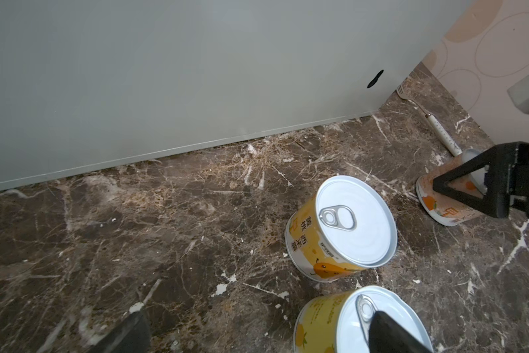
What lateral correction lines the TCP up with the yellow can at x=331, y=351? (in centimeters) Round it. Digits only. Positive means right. 5
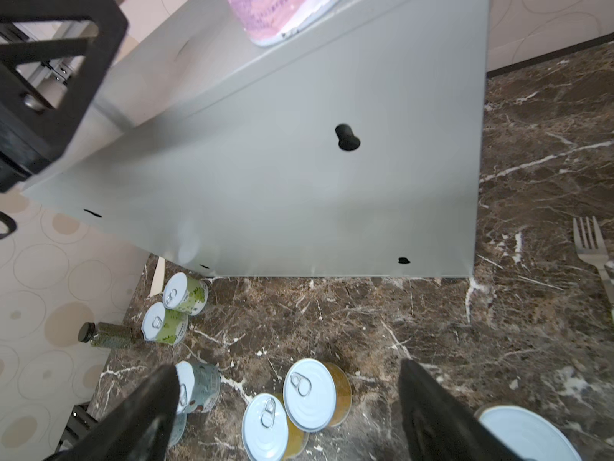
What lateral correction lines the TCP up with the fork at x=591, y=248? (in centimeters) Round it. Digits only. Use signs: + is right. 35
